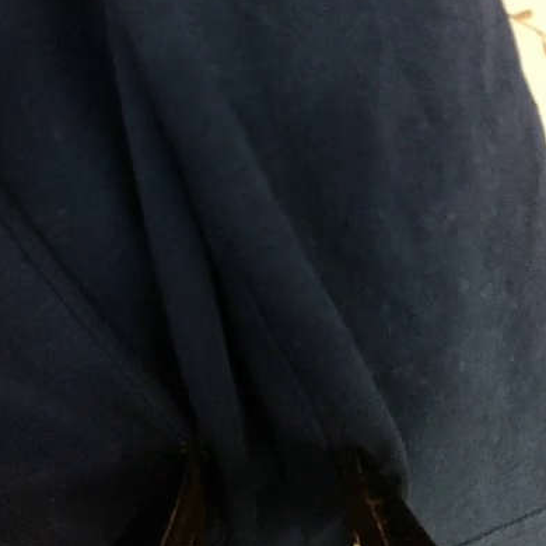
Project the fingertip-to-navy T-shirt at pixel column 186, row 168 vector onto the approach axis: how long is it?

roughly 0.7 inches

Side offset from my fingertips to the navy T-shirt at pixel column 186, row 168?

0.6 inches left

How far vertically does the navy T-shirt at pixel column 186, row 168 sit from the gripper's forward line, in the gripper's own frame?

2.4 inches up

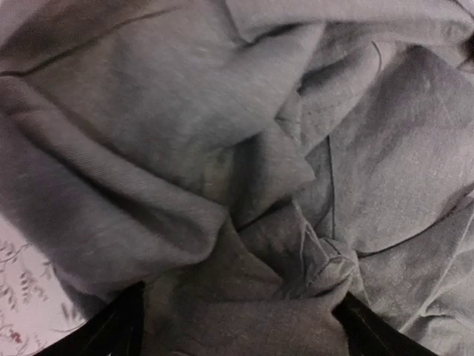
Project the fingertip-to-grey cloth at pixel column 269, row 153 vector onto the approach axis: how long is it?

roughly 0.9 inches

Side offset from my fingertips to the grey cloth at pixel column 269, row 153?

0.5 inches right

How far vertically does the grey cloth at pixel column 269, row 153 sit from the gripper's forward line, in the gripper's own frame?

2.2 inches up

